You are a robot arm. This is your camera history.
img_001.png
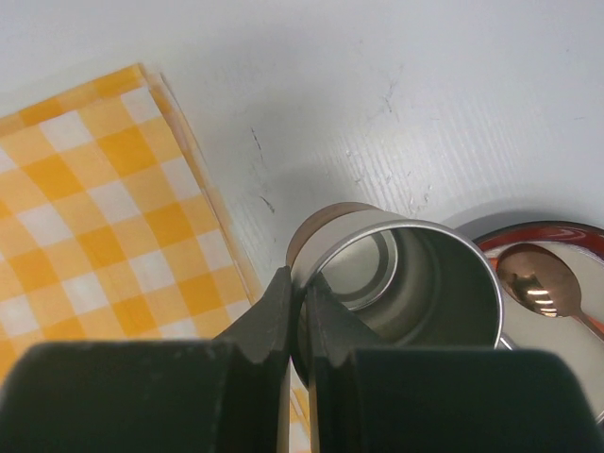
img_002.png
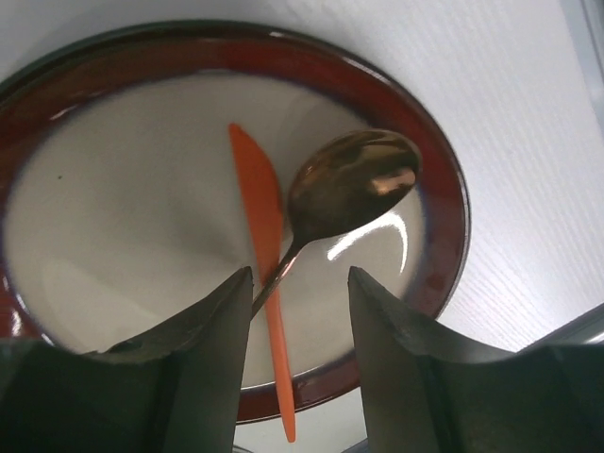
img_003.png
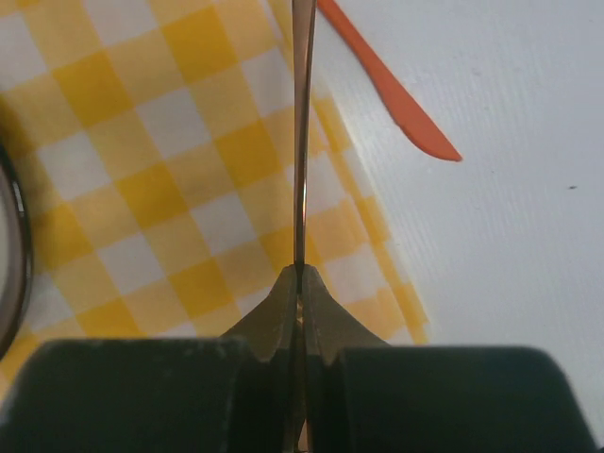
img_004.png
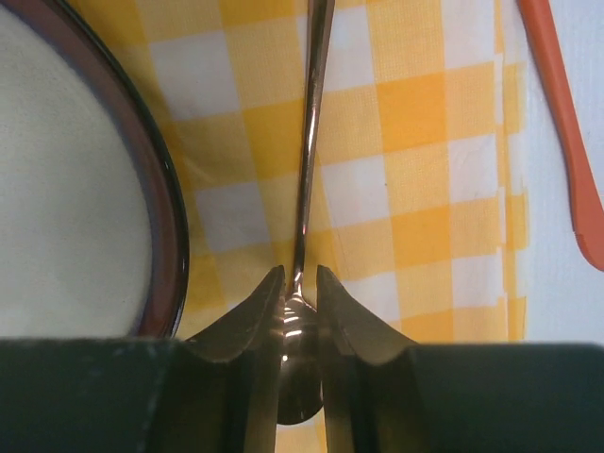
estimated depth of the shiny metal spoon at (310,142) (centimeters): 13.7
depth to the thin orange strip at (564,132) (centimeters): 14.8
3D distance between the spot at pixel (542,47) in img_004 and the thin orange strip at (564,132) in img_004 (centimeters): 3.5
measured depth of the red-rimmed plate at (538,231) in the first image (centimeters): 23.3
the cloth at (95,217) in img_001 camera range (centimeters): 23.7
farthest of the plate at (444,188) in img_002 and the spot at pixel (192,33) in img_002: plate at (444,188) in img_002
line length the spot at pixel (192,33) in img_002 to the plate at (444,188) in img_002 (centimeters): 10.5
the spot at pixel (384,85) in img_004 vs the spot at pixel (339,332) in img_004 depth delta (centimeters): 4.9
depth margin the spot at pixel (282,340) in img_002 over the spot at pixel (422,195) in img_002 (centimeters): 3.9
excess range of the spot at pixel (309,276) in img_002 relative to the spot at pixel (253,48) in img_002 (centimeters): 6.5
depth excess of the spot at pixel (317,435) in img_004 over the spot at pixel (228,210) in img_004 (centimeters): 4.5
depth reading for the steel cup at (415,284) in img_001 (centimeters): 18.6
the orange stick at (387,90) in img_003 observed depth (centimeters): 17.6
